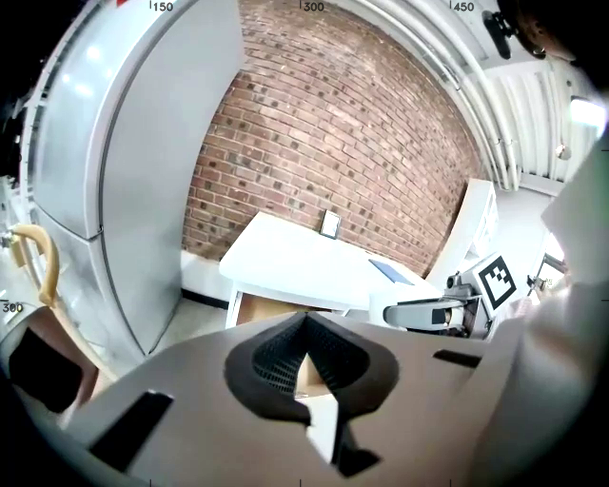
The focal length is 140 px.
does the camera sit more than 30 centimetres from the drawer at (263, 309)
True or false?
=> true
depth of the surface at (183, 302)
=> 74.7 centimetres
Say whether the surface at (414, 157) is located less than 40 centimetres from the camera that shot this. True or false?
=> false
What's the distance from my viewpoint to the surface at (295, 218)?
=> 82.1 centimetres
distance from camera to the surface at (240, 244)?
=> 33.9 centimetres
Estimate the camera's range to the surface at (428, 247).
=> 117.3 centimetres
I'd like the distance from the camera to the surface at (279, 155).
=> 67.5 centimetres
